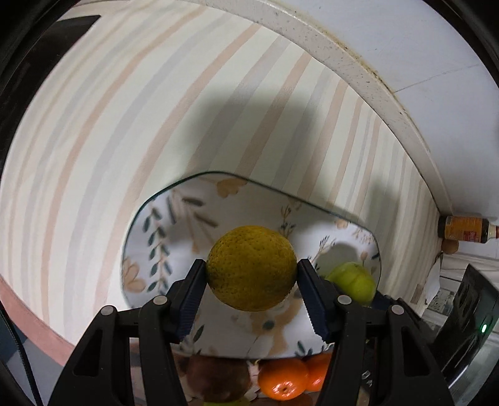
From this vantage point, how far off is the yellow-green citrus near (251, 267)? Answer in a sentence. I'd estimate 4 in.
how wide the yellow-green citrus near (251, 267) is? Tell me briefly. About 2 in across.
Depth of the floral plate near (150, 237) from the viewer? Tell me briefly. Depth: 5 in.
